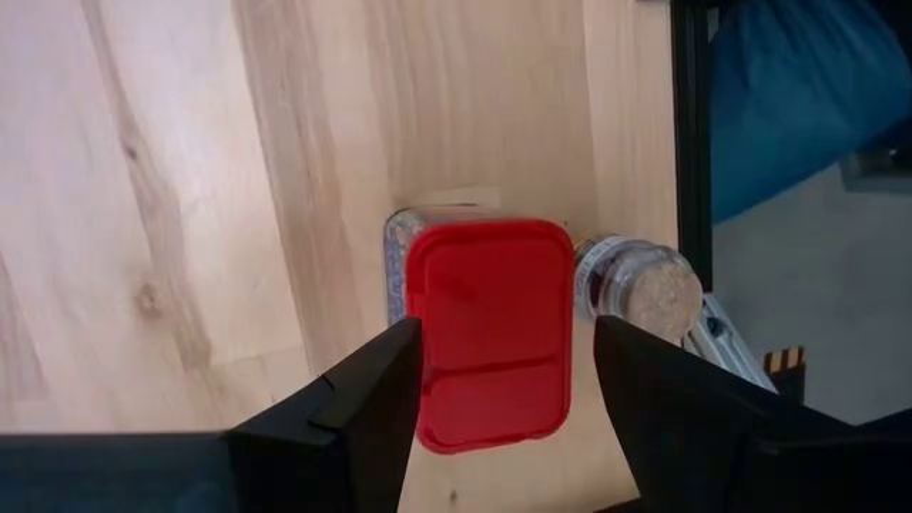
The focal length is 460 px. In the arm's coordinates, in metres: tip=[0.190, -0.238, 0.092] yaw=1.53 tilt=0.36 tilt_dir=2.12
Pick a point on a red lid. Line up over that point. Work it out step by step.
Red lid: at (489, 268)
Going straight down, the gripper lands at: (481, 324)
Gap right in the image ≈ 0.002 m
Gap up in the image ≈ 0.015 m
Image right, in the arm's axes = (cos(yaw), sin(yaw)) = (cos(1.53), sin(1.53)) = (0.041, 0.999)
Image up, in the arm's axes = (-sin(yaw), cos(yaw)) = (-0.999, 0.041)
Move = gap right * image right + gap up * image up = 0.002 * (0.041, 0.999) + 0.015 * (-0.999, 0.041) = (-0.015, 0.003) m
New position = tip + move = (0.190, -0.238) + (-0.015, 0.003) = (0.175, -0.235) m
Distance to move = sqrt((-0.015)^2 + 0.003^2) = 0.015 m
Lined up before moving (within 0.02 m)? 0.015 < 0.02, so yes
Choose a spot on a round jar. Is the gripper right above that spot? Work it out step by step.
Round jar: at (634, 278)
Going straight down, the gripper lands at: (481, 324)
Gap right in the image ≈ 0.066 m
Gap up in the image ≈ 0.005 m
Image right, in the arm's axes = (cos(yaw), sin(yaw)) = (cos(1.53), sin(1.53)) = (0.041, 0.999)
Image up, in the arm's axes = (-sin(yaw), cos(yaw)) = (-0.999, 0.041)
Move = gap right * image right + gap up * image up = 0.066 * (0.041, 0.999) + 0.005 * (-0.999, 0.041) = (-0.002, 0.066) m
New position = tip + move = (0.190, -0.238) + (-0.002, 0.066) = (0.188, -0.172) m
Distance to move = sqrt((-0.002)^2 + 0.066^2) = 0.066 m
Lined up (within 0.02 m)? 0.066 >= 0.02, so no
